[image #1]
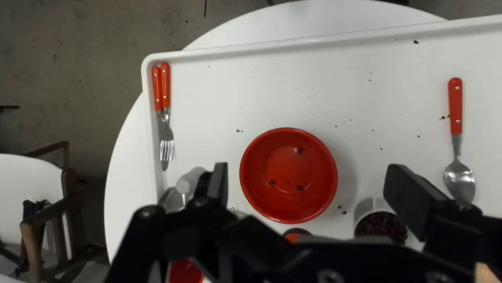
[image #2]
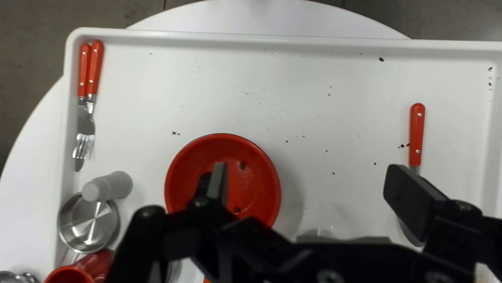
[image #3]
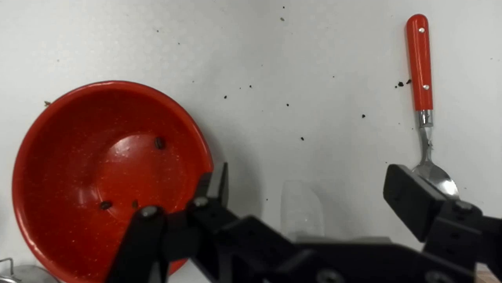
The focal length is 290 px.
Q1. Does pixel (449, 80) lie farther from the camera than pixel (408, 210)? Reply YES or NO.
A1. YES

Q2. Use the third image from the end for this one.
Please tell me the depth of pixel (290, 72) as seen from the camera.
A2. ~51.6 cm

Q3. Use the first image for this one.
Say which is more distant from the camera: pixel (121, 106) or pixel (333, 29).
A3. pixel (121, 106)

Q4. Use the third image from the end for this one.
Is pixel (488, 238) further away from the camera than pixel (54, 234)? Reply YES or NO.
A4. NO

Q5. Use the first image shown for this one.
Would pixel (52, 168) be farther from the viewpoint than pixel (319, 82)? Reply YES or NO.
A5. YES

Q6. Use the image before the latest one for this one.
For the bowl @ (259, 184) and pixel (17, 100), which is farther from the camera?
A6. pixel (17, 100)

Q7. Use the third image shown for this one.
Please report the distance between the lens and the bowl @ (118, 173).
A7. ~28.5 cm

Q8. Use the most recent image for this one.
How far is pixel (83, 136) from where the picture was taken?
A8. ~26.8 cm

